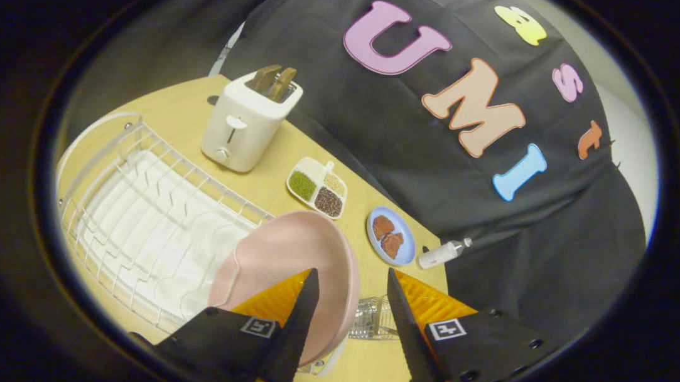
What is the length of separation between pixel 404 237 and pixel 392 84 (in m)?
0.608

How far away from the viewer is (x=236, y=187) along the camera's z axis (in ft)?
1.283

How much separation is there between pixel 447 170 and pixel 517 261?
28.45 inches

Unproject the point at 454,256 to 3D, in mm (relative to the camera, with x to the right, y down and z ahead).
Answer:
(358, 242, 547)

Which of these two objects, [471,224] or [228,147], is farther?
[471,224]

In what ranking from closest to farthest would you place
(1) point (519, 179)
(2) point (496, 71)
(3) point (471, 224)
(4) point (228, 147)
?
1. (4) point (228, 147)
2. (2) point (496, 71)
3. (1) point (519, 179)
4. (3) point (471, 224)

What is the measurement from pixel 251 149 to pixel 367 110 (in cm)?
49.3

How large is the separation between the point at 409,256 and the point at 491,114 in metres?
0.676

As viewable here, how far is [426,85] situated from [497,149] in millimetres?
416

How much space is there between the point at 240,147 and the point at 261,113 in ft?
0.295

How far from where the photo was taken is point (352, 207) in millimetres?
588

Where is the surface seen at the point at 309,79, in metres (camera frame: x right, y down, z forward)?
(-0.124, -0.473, 0.659)

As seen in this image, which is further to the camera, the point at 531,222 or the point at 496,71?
the point at 531,222

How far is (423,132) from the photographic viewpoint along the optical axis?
0.697 metres

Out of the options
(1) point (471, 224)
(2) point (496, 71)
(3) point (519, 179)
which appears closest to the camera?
(2) point (496, 71)

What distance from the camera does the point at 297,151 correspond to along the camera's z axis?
1.961 ft

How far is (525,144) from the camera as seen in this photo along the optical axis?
58.2 cm

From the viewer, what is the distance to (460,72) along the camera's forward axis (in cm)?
51.9

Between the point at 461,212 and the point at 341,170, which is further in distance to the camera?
the point at 461,212

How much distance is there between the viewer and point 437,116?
647 mm

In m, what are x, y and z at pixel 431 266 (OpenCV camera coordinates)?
(0.297, 0.288, 0.590)

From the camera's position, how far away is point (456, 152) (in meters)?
0.707

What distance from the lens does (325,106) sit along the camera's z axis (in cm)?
71.9
